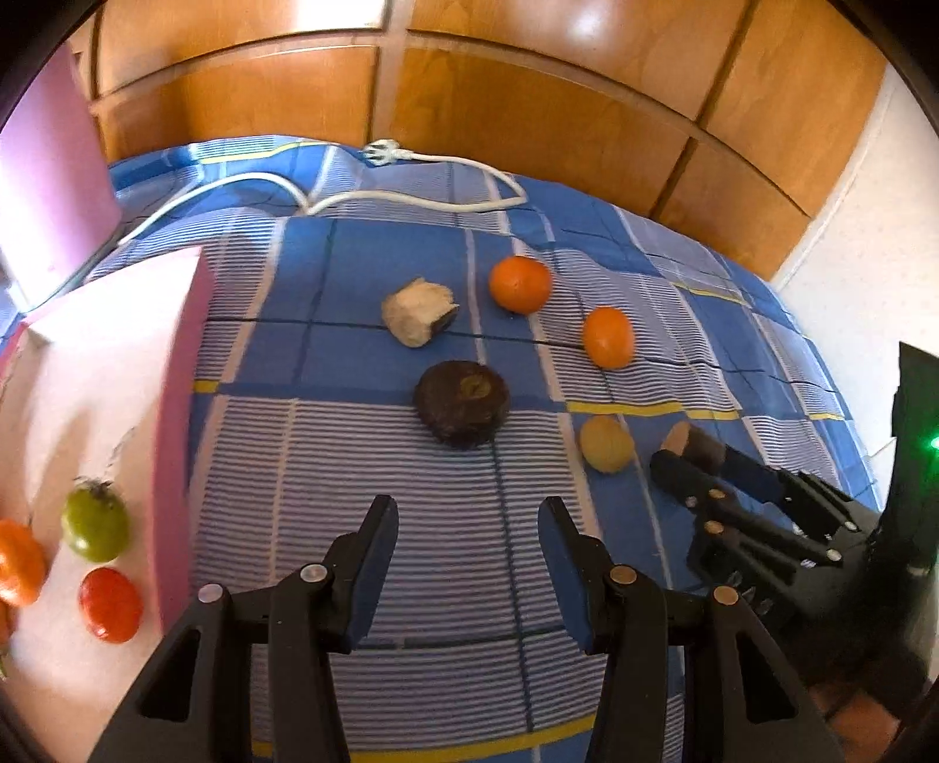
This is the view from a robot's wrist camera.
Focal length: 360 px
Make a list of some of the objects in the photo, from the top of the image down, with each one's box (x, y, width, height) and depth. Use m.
1. white cable: [117, 140, 411, 107]; 0.309 m
2. orange tomato: [489, 256, 63, 59]; 0.203 m
3. orange tomato: [582, 306, 53, 64]; 0.200 m
4. dark brown mushroom: [414, 360, 96, 88]; 0.151 m

